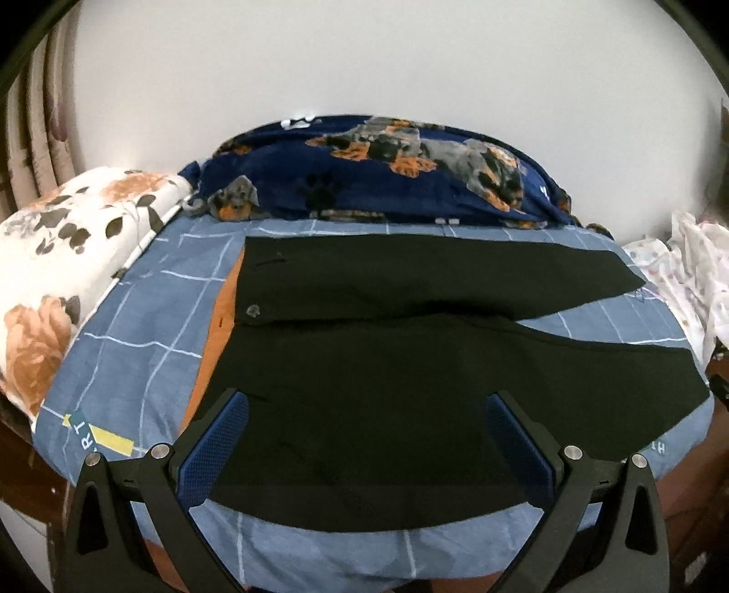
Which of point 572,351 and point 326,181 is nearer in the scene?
point 572,351

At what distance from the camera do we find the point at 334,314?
28.6 centimetres

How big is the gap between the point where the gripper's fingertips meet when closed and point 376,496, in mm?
110

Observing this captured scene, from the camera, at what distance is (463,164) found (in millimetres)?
436

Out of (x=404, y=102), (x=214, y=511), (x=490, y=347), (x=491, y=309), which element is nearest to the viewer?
(x=214, y=511)

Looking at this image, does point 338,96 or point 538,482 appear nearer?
point 538,482

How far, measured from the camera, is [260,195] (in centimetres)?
43.9

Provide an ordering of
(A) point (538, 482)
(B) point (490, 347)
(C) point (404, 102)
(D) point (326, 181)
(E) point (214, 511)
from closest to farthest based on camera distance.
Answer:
1. (A) point (538, 482)
2. (E) point (214, 511)
3. (B) point (490, 347)
4. (D) point (326, 181)
5. (C) point (404, 102)

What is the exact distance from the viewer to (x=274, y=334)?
27.0cm

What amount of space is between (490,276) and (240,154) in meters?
0.54

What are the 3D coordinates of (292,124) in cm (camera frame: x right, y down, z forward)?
(-15.9, -39.6, 49.6)

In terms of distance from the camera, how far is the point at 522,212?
491mm

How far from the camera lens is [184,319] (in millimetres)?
295

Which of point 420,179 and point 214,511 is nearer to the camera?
point 214,511

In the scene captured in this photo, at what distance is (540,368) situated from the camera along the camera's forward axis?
25.9cm

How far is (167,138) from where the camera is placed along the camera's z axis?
47.9cm

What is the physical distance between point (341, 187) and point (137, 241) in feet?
1.29

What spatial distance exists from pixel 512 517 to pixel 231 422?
222 millimetres

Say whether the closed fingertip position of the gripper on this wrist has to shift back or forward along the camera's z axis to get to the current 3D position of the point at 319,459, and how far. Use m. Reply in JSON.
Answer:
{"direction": "forward", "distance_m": 0.059}

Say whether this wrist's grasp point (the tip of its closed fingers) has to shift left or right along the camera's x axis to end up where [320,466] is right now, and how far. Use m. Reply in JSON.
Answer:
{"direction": "left", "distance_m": 0.034}

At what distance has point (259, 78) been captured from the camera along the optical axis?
1.394 feet

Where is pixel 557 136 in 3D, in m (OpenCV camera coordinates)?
(0.498, -0.448, 0.497)

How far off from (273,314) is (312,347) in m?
0.06

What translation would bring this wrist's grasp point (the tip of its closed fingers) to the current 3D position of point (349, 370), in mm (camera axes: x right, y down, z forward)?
(-14, 19, 112)

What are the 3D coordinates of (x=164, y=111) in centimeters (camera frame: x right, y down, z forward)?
(-50.0, -48.8, 42.6)

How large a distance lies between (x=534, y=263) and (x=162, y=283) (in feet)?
1.97

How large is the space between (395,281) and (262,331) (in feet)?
0.51
